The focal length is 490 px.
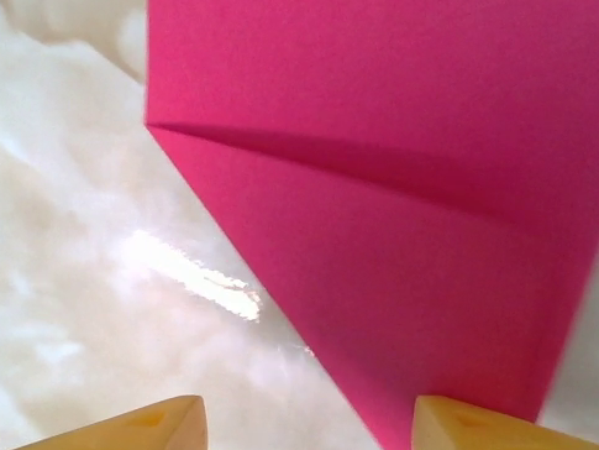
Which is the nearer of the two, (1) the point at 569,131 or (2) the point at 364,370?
(1) the point at 569,131

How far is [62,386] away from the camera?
136 mm

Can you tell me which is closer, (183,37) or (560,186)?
(560,186)

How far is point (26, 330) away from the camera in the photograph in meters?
0.135

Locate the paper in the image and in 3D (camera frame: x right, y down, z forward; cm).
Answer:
(431, 144), at (2.2, -1.3, 8.1)

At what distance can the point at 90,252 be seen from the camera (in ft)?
0.399

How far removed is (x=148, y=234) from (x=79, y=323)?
3.5cm

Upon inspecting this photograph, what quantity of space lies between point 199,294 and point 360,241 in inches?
1.80

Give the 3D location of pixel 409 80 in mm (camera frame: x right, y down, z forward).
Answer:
(18, -24, 80)

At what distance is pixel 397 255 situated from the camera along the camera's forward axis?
3.42 inches

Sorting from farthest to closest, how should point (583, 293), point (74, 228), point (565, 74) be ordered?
1. point (74, 228)
2. point (583, 293)
3. point (565, 74)

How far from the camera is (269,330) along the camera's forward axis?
0.371ft

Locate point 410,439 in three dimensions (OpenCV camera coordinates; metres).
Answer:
(0.023, 0.044, 0.097)

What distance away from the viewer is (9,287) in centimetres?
13.2

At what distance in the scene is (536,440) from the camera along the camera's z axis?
0.229 feet

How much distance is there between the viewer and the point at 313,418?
4.55 inches

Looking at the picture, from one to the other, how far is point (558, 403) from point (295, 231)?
0.215 feet

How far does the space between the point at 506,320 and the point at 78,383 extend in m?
0.113
